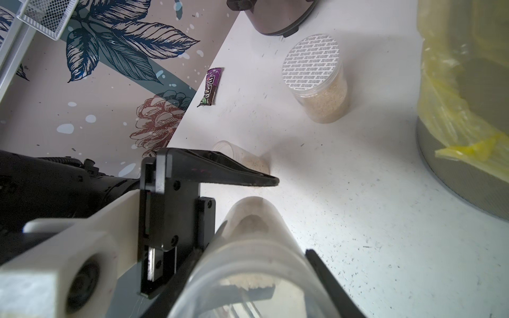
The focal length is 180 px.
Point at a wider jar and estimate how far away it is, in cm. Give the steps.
Position in the image: (313, 76)
Opposite edges: (288, 86), (343, 74)
Span in the image = √((343 − 288)² + (86 − 74)²) = 56 px
Physical span ≈ 7.9 cm
Depth = focal length × physical span / span in the image = 180 × 7.9 / 56 = 25.4 cm
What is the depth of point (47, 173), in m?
0.128
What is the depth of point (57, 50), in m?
0.427
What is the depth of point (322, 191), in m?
0.320
